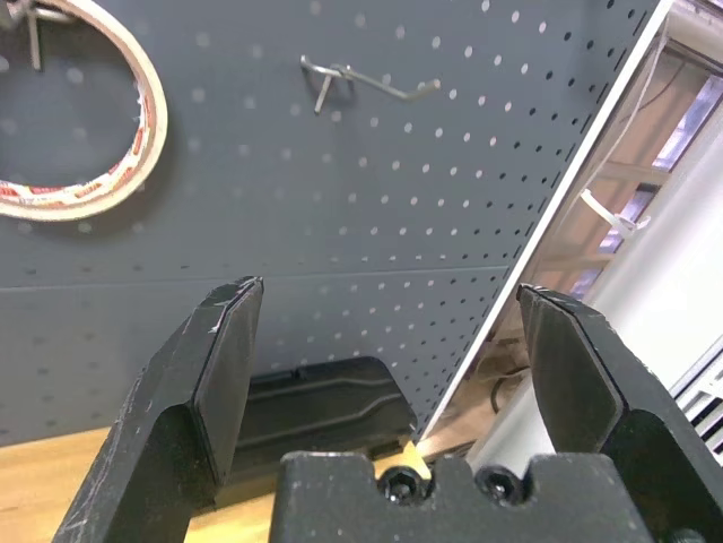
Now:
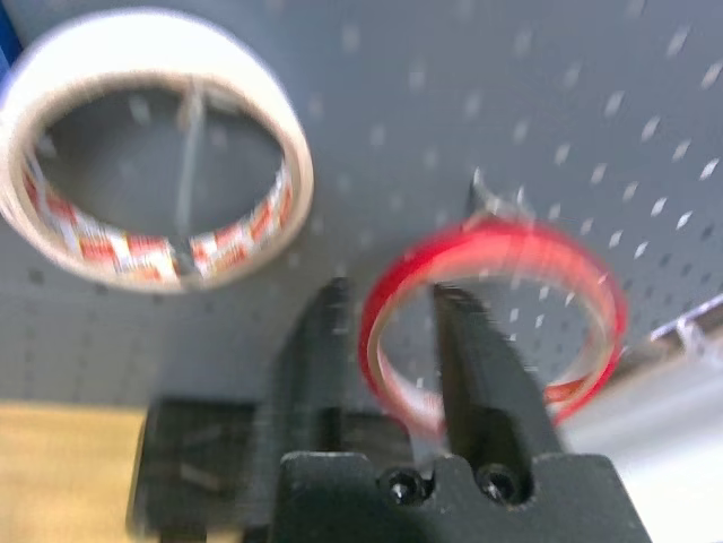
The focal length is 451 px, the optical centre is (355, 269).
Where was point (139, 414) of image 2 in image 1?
hidden
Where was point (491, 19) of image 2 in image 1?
out of view
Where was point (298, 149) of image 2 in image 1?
[136, 54]
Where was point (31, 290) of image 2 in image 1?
out of view
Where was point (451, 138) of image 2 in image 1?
[263, 29]
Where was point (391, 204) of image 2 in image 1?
[246, 106]
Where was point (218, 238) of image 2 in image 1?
[112, 168]
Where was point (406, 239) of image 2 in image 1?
[277, 139]
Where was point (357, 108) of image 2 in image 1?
[175, 21]
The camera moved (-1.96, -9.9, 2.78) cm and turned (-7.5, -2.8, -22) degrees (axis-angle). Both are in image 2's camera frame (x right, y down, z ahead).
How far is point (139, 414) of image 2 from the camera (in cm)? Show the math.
Same point in image 1: hidden, so can't triangulate
Estimated depth ≈ 31.3 cm
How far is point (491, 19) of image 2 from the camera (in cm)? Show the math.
Same point in image 1: out of view, so can't triangulate
Estimated depth ≈ 14.0 cm
